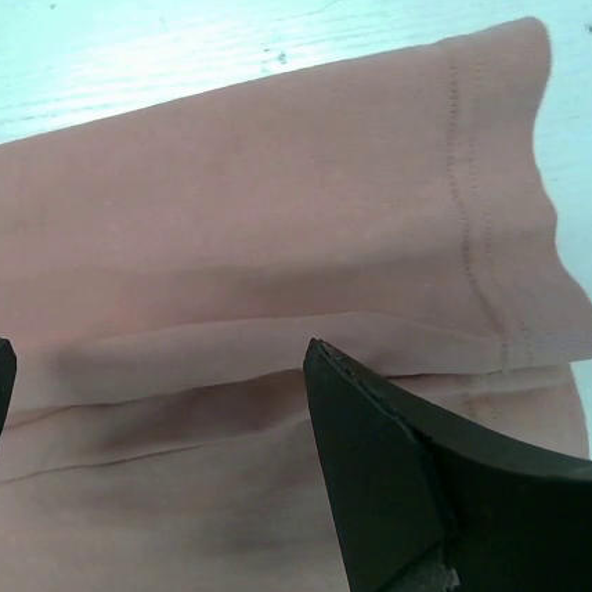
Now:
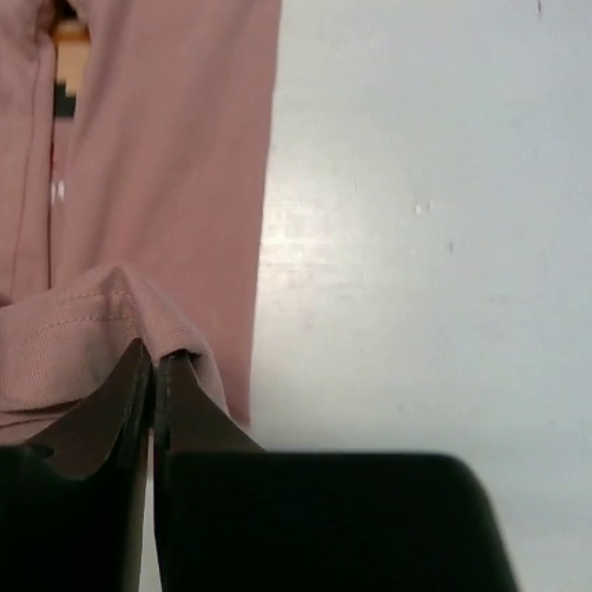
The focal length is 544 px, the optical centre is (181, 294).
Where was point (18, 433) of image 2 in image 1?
moved
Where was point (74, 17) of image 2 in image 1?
out of view
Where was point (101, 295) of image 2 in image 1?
moved
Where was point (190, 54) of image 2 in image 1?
out of view
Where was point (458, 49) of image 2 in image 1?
out of view
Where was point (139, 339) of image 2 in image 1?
moved
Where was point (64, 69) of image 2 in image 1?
out of view
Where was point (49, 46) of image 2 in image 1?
out of view
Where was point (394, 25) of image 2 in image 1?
out of view
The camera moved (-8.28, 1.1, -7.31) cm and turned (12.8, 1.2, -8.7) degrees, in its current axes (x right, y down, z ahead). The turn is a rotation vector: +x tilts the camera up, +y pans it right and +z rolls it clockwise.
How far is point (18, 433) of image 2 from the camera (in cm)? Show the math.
Same point in image 1: it moved, so can't triangulate
Estimated depth ≈ 13.9 cm
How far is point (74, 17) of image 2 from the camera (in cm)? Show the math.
Same point in image 1: out of view, so can't triangulate
Estimated depth ≈ 28.8 cm
